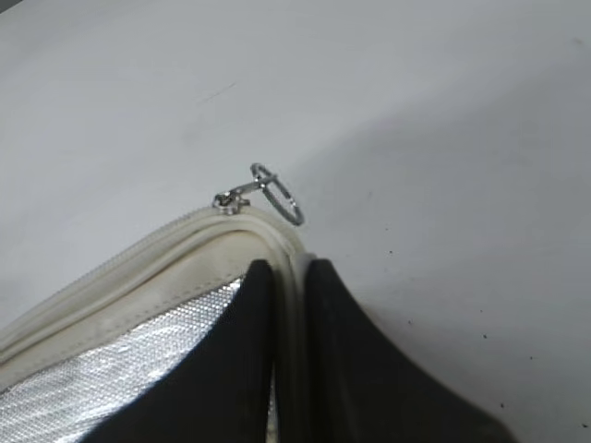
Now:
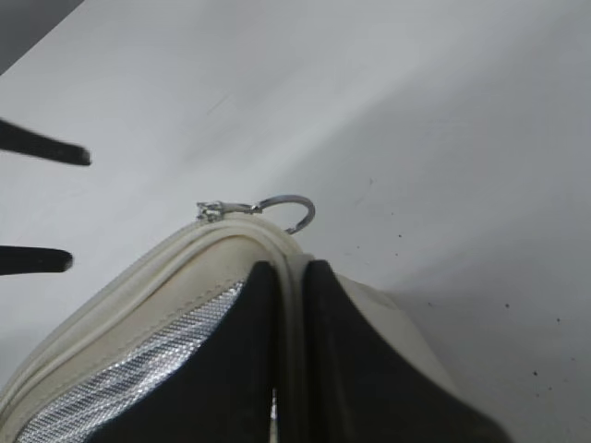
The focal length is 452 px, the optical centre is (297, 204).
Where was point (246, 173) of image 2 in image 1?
[245, 166]
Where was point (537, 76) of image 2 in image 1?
[549, 127]
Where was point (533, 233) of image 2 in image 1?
[520, 278]
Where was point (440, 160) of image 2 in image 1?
[441, 190]
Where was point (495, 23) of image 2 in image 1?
[516, 68]
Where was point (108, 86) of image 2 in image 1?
[114, 48]
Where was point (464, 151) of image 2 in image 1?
[466, 186]
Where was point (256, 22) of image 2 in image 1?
[280, 16]
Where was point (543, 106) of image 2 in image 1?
[549, 157]
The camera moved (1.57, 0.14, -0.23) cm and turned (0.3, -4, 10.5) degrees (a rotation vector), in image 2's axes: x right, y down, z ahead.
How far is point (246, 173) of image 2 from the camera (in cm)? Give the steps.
Match in image 1: (245, 166)
Lens distortion: small
With the camera's turn undone = (245, 166) rotated by (-0.3, 4, -10.5) degrees = (271, 176)
Parallax in x = 271 - 246 = 25 px
Pixels from centre = 271 - 297 = -26 px
Depth = (focal length · move right - pixels from centre · move ahead) / parallax = (452 · 1.57 - (-26) · (-0.23)) / 25 = (709.64 - 5.98) / 25 = 703.66 / 25 = 28.1 cm
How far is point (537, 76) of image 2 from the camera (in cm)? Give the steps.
Match in image 1: (549, 127)
Lens distortion: small
With the camera's turn undone = (549, 127) rotated by (-0.3, 4, -10.5) degrees = (572, 77)
Parallax in x = 572 - 537 = 35 px
Pixels from centre = 572 - 297 = 275 px
Depth = (focal length · move right - pixels from centre · move ahead) / parallax = (452 · 1.57 - 275 · (-0.23)) / 35 = (709.64 - (-63.25)) / 35 = 772.89 / 35 = 22.1 cm
